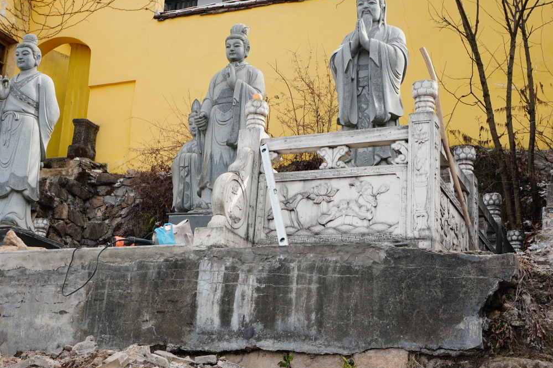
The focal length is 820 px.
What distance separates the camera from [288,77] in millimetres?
13931

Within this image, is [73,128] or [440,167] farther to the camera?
[73,128]

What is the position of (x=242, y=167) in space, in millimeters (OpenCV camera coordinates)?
(-258, -127, 6073)

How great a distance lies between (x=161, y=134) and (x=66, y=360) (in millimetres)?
9247

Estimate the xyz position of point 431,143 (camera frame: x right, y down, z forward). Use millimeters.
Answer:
(1065, -284, 5693)

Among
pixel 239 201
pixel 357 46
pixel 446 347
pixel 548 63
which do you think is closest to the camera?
pixel 446 347

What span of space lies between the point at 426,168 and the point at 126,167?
9374mm

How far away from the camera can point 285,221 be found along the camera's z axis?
5.92 meters

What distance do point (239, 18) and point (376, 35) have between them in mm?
7185

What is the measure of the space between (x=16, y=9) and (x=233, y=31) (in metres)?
8.72

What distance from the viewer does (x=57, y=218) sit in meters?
12.4

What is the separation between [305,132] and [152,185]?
264 centimetres

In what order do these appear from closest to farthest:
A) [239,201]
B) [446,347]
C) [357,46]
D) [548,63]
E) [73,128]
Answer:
1. [446,347]
2. [239,201]
3. [357,46]
4. [548,63]
5. [73,128]

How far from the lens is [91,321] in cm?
586

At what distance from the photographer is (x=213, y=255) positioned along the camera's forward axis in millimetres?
5663

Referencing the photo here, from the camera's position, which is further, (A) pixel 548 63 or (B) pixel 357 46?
(A) pixel 548 63

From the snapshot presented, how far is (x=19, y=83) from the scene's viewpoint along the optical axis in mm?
9317

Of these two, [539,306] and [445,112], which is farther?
[445,112]

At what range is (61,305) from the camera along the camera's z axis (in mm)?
5990

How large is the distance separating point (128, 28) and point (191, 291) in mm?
10633

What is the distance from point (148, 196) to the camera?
41.8 ft

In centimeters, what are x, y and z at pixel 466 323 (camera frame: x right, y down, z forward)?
(113, 83, 497)

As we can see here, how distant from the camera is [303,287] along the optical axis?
539 cm
